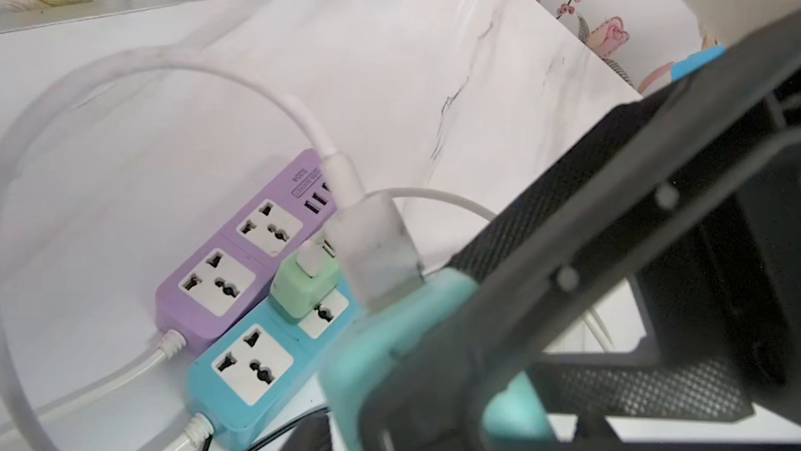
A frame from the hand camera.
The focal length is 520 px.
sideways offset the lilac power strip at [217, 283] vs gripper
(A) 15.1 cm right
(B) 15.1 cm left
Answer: (B) 15.1 cm left
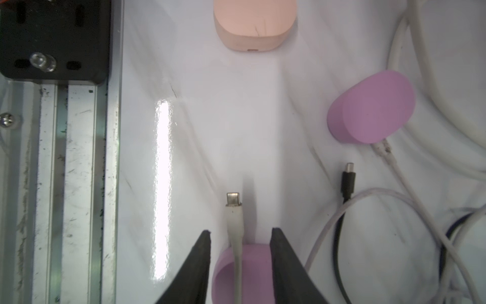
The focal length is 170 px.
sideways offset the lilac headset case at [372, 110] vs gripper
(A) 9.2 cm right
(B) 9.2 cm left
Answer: (A) 9.2 cm right
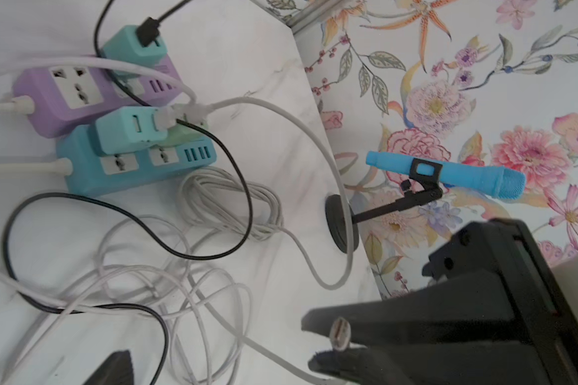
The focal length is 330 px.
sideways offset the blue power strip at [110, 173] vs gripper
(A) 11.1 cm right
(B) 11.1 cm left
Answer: (B) 11.1 cm left
